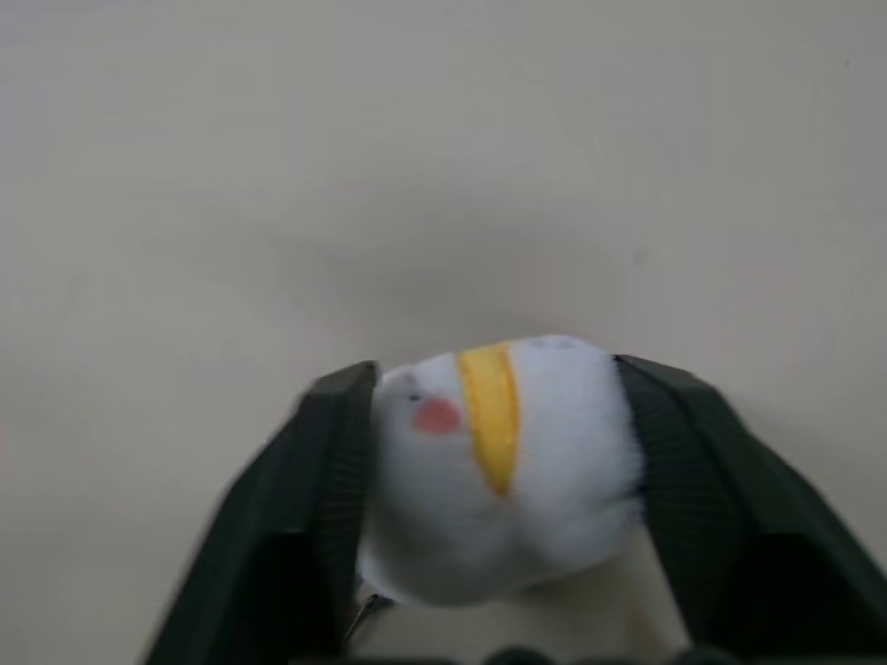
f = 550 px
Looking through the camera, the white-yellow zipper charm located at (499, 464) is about eight centimetres away.
